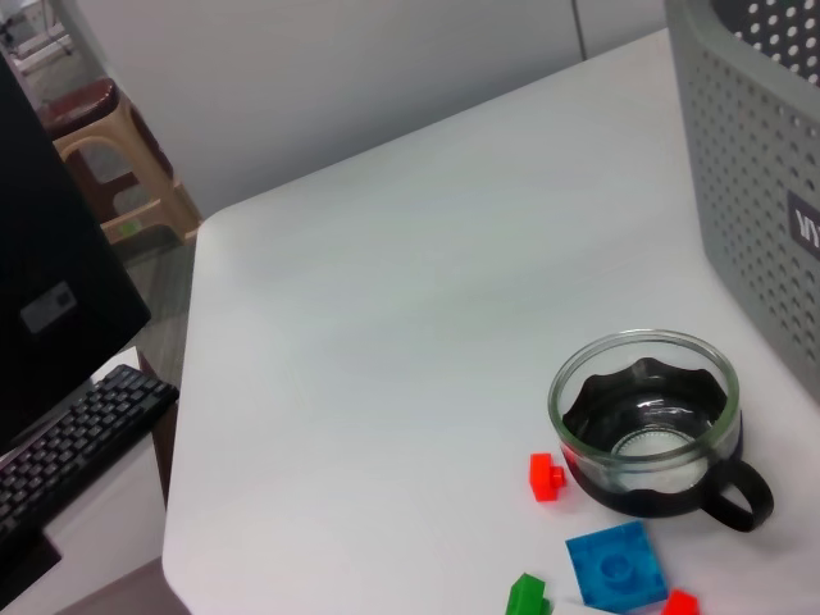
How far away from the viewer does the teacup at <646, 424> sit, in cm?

35.8 centimetres

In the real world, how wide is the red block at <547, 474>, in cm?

1.6 centimetres

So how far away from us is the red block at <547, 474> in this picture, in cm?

34.5 centimetres

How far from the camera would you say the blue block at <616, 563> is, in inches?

12.0 inches

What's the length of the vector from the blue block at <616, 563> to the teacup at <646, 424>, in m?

0.075 metres

